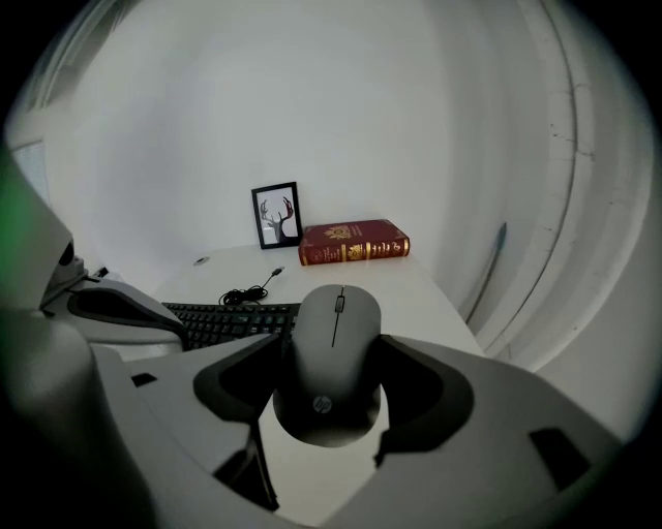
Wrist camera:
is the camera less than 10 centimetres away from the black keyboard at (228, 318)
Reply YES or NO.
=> NO
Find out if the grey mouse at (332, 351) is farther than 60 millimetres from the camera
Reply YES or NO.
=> YES
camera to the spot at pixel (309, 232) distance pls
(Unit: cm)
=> 44.4 centimetres
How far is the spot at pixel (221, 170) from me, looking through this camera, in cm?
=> 41.2 centimetres
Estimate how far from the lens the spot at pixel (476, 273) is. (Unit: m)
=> 0.589 metres
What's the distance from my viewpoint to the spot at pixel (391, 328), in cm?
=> 20.9 centimetres
